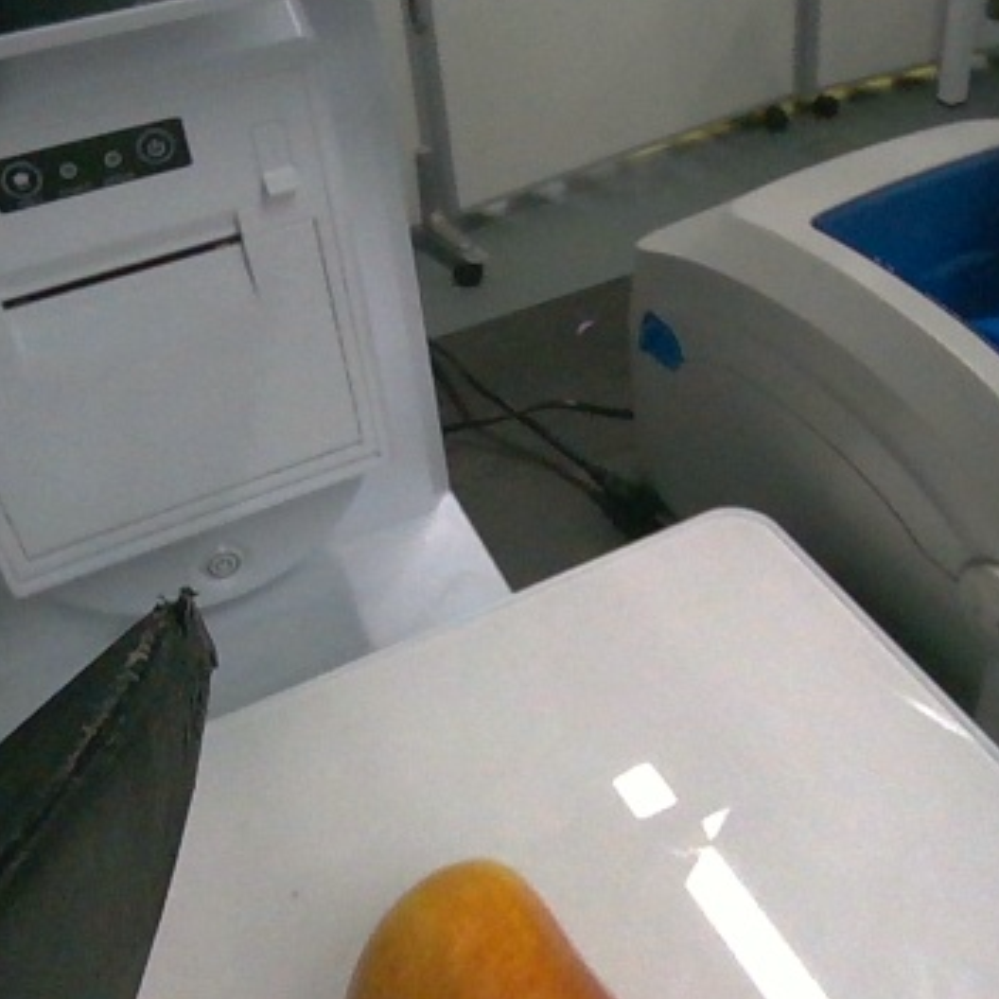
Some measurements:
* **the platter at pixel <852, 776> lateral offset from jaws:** right by 2.9 inches
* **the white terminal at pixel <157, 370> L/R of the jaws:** left
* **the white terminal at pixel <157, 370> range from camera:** 13.1 inches
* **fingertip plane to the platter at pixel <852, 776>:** 5.9 inches
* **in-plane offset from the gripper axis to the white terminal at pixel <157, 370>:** left by 5.0 inches / down by 3.7 inches
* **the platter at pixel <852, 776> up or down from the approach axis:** down
